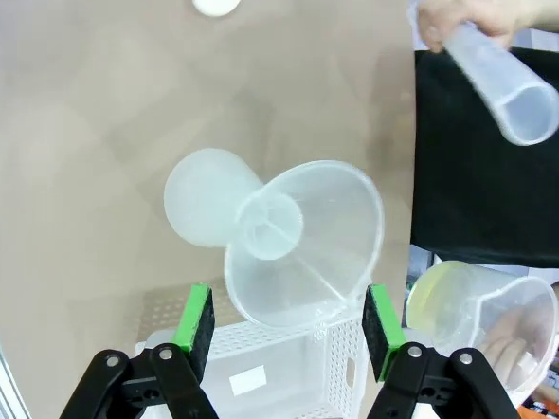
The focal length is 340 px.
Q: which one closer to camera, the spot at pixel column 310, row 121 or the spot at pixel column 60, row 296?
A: the spot at pixel column 60, row 296
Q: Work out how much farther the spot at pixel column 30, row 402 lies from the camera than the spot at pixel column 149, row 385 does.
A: about 20.6 cm
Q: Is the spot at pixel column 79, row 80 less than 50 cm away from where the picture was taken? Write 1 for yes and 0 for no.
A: 1
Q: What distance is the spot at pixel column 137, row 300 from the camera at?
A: about 35.0 cm
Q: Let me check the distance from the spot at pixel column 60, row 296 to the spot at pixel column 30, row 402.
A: about 16.4 cm
